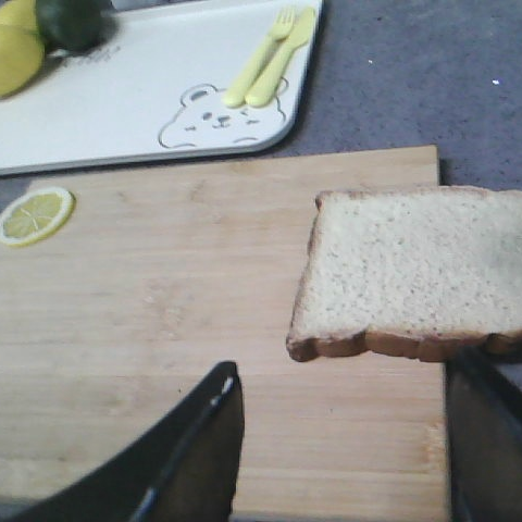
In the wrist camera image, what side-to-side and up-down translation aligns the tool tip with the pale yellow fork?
Left: 10.0cm, up: 2.9cm.
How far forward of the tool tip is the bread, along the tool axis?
16.0cm.
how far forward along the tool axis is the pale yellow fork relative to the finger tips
39.0cm.
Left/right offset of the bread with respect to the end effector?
Right: 3.9cm.
